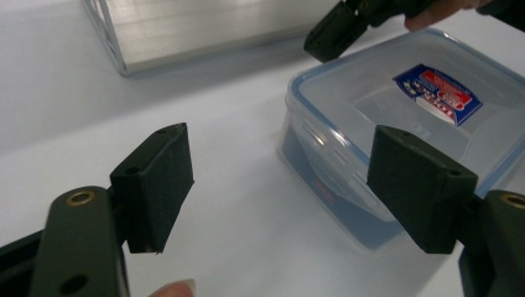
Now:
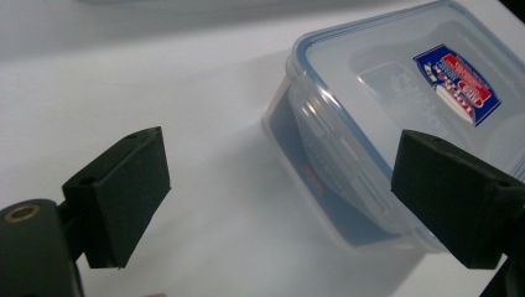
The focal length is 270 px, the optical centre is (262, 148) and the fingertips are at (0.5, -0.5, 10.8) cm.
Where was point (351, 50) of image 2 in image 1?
[337, 80]
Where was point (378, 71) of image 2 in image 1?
[362, 93]
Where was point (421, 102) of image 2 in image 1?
[402, 111]
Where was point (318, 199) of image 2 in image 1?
[332, 209]
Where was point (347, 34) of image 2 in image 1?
[333, 68]
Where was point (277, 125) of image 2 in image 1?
[288, 151]
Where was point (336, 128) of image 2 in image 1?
[329, 141]
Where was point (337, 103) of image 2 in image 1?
[327, 121]
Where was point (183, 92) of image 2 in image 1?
[208, 133]
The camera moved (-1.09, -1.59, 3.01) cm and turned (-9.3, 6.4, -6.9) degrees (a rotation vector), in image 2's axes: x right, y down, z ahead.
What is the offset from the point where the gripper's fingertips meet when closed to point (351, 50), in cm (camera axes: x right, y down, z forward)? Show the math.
Same point in image 1: (337, 80)
Lens distortion: small
Corrected for the turn = (337, 80) rotated by (9.3, -6.4, 6.9) degrees = (319, 42)
Disparity in x = 319 - 351 = -32 px
Pixels from centre = 319 - 262 = 57 px
Depth = (focal length * move right - pixels from centre * move ahead) / disparity = (270 * (-1.09) - 57 * 3.01) / (-32) = (-294.3 - 171.57) / (-32) = -465.87 / (-32) = 14.6 cm
Right of the camera = (x - centre x) * depth / focal length = (351 - 262) * 14.6 / 270 = 4.8 cm
Down from the camera = (y - centre y) * depth / focal length = (50 - 148) * 14.6 / 270 = -5.3 cm
Offset = (right, down, depth) - fingertips = (4.8, -5.3, 14.6) - (0.5, -0.5, 10.8) = (4.3, -4.8, 3.8) cm
Between the fingers? no
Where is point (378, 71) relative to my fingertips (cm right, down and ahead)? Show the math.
Same point in image 1: (362, 93)
Lens distortion: small
Corrected for the turn = (362, 93) rotated by (9.3, -6.4, 6.9) degrees = (341, 59)
Disparity in x = 341 - 378 = -37 px
Pixels from centre = 341 - 262 = 79 px
Depth = (focal length * move right - pixels from centre * move ahead) / disparity = (270 * (-1.09) - 79 * 3.01) / (-37) = (-294.3 - 237.79) / (-37) = -532.09 / (-37) = 14.4 cm
Right of the camera = (x - centre x) * depth / focal length = (378 - 262) * 14.4 / 270 = 6.2 cm
Down from the camera = (y - centre y) * depth / focal length = (71 - 148) * 14.4 / 270 = -4.1 cm
Offset = (right, down, depth) - fingertips = (6.2, -4.1, 14.4) - (0.5, -0.5, 10.8) = (5.7, -3.6, 3.6) cm
Between the fingers? no
